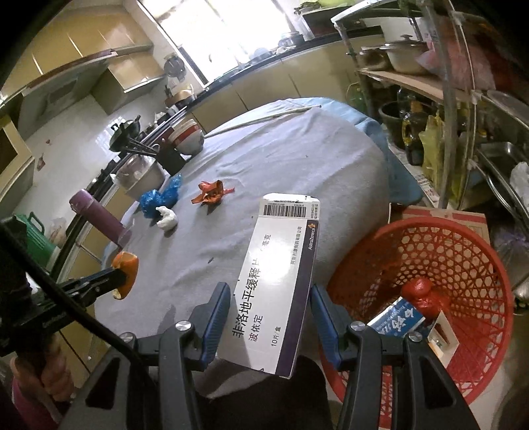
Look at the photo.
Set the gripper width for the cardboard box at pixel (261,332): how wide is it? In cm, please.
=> 4.4
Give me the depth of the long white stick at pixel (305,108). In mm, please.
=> 430
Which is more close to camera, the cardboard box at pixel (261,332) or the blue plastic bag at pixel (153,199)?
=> cardboard box
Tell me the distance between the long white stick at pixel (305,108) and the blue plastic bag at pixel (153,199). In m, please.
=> 0.431
